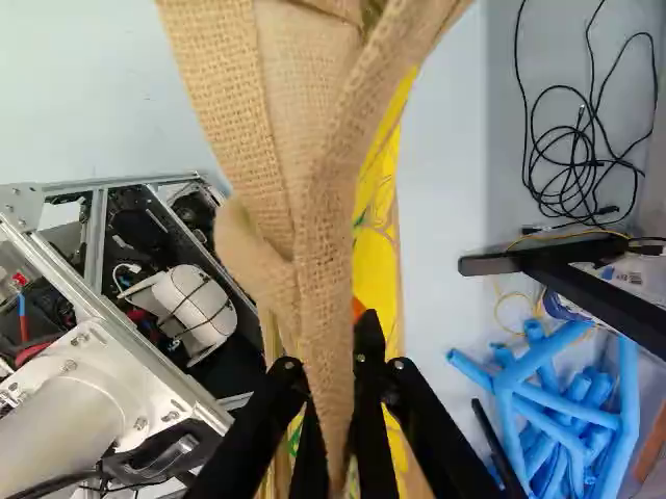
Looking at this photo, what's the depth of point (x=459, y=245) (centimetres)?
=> 87.6 centimetres
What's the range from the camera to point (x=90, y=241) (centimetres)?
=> 34.4 centimetres
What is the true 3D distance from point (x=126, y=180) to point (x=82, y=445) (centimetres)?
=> 40.8 centimetres
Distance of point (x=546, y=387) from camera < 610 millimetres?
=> no
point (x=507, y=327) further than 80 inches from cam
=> no
